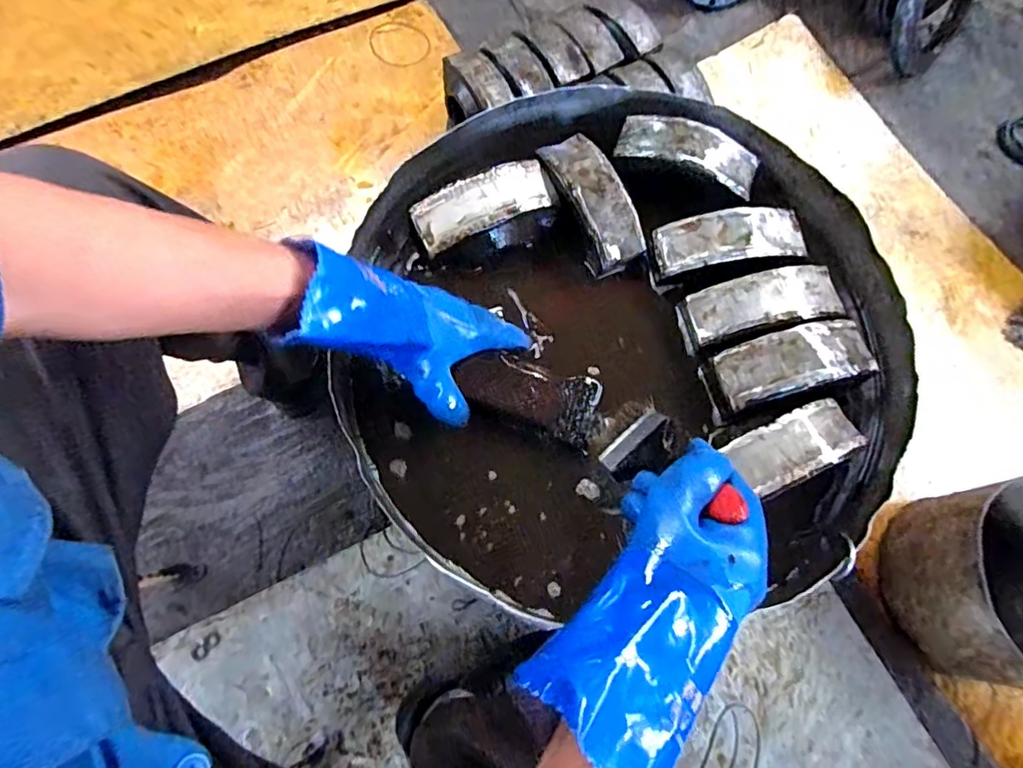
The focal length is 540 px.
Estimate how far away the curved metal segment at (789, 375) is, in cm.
55.9
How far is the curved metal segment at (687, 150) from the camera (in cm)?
61.7
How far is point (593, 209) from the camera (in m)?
0.591
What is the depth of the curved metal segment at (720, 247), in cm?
60.7
